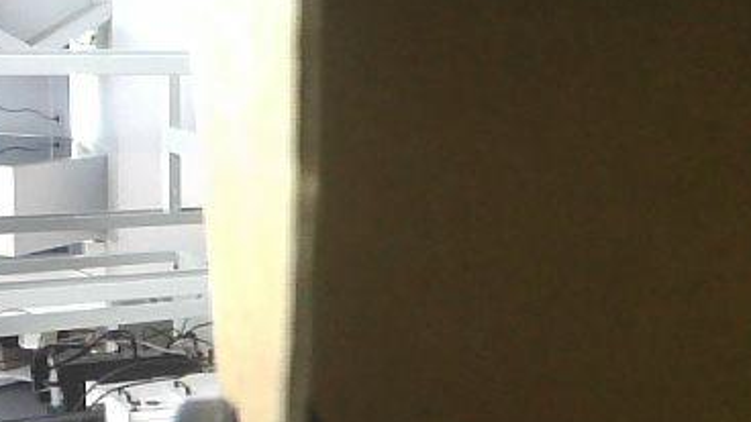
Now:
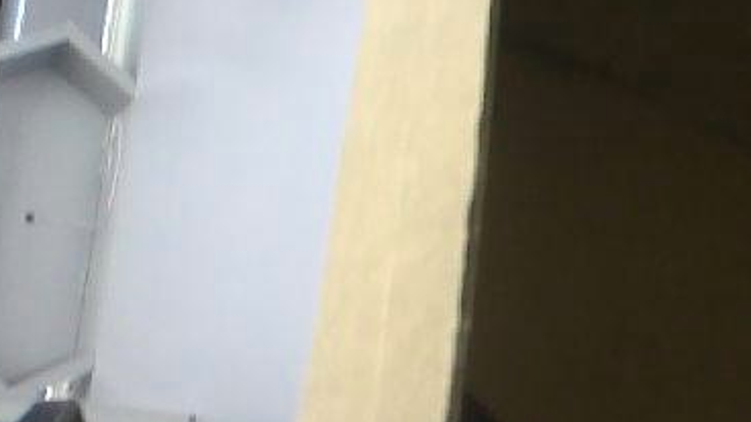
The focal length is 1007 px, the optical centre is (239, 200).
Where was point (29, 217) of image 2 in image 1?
out of view
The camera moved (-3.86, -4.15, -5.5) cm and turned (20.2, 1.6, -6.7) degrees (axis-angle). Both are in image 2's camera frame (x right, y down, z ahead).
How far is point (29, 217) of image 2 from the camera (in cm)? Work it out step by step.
In image 1: out of view, so can't triangulate
Depth by eye ≈ 473.7 cm
